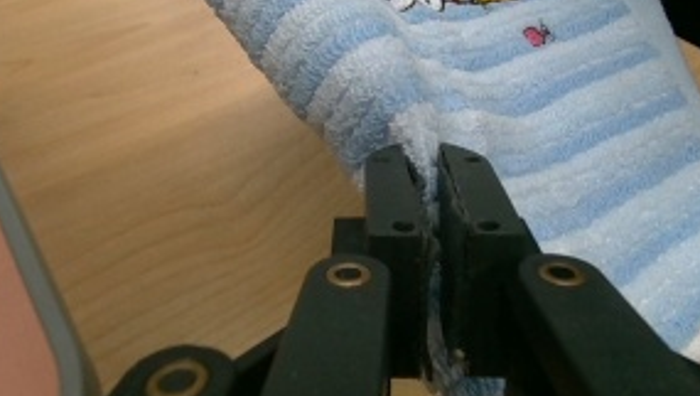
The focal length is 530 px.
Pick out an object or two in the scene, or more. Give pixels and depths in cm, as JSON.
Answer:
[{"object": "towel", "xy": [534, 50], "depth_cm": 17.6}]

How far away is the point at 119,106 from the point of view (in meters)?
0.29

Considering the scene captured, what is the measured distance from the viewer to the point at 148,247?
0.772 ft

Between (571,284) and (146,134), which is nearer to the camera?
(571,284)

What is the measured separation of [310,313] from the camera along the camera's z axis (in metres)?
0.06

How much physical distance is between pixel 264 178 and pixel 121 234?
0.07 meters

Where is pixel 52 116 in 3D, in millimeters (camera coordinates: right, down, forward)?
(-157, -43, 281)

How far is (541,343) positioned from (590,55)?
0.15m

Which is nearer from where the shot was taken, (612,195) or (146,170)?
(612,195)

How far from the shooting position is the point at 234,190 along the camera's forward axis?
25.8 centimetres

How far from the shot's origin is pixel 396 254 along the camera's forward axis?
0.08 m

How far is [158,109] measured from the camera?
29.0cm

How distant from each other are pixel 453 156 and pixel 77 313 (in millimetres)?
177

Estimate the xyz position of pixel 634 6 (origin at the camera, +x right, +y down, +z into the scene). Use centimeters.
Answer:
(10.3, -6.9, 18.4)

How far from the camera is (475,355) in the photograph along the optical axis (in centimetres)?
8.4

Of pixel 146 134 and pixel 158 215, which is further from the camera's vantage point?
pixel 146 134

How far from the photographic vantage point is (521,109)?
0.17 m

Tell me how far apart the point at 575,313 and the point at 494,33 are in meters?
0.13
